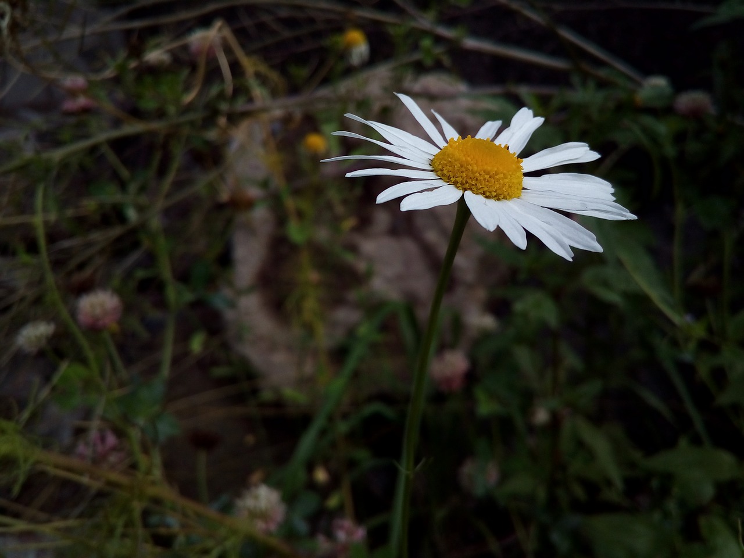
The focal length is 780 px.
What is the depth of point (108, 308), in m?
0.197
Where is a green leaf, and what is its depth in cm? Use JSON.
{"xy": [640, 268], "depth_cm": 18.9}
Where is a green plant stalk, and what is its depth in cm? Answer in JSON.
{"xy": [53, 283], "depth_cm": 18.1}
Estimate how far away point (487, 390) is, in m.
0.214
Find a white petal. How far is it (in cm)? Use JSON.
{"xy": [576, 204], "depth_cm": 12.4}
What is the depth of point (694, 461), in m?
0.179
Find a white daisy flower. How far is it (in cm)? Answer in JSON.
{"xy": [494, 178], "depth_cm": 12.8}
